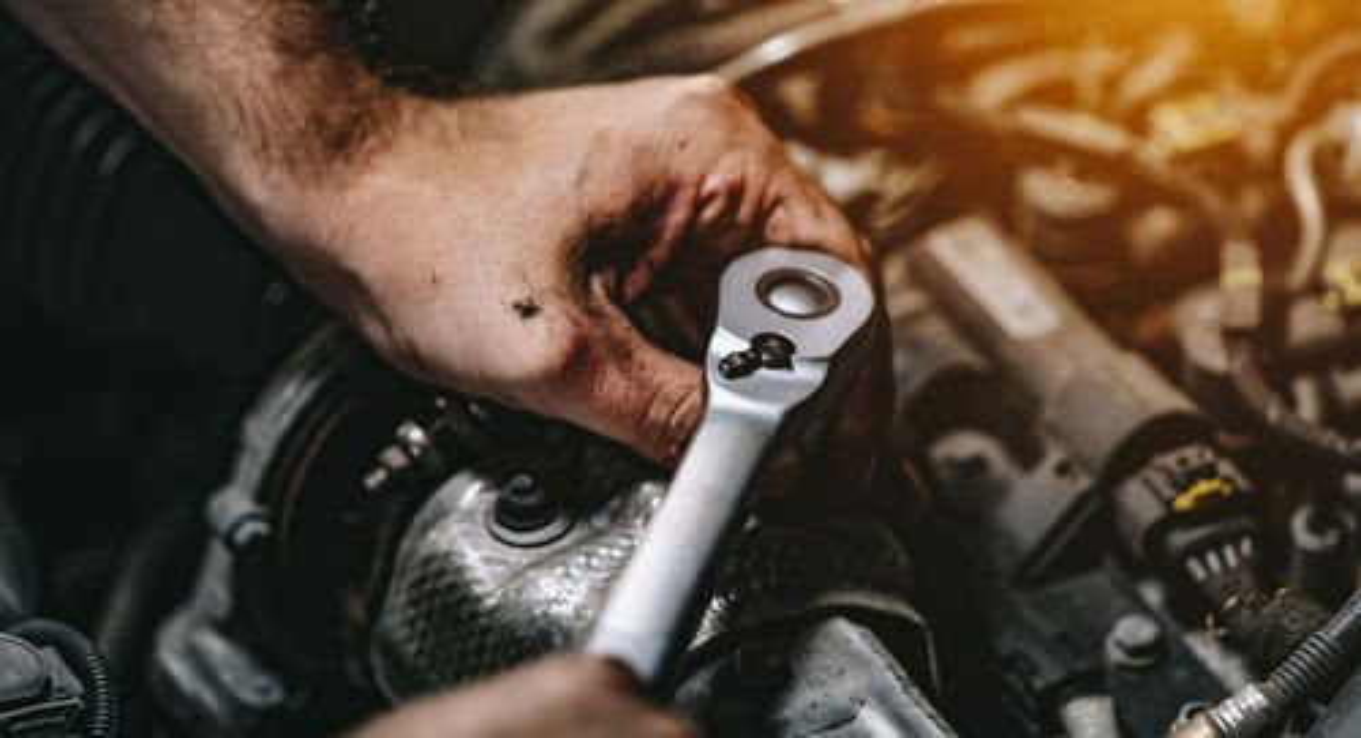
1. What's the camera's distance to the black plastic component at <1054, 349>? Use m.
0.652 metres
2. What's the depth of the yellow component at <1193, 123> in this frame? Use m.
0.720 metres
3. Who's closer to the camera, the spot at pixel <1343, 88> or the spot at pixel <352, 260>?
the spot at pixel <352, 260>
4. Check whether the distance from the camera to the spot at pixel <262, 118> exceeds 0.3 metres. True or false?
true
5. Tell me the distance from the viewpoint to the spot at pixel <461, 314>. Use m.
0.579 metres
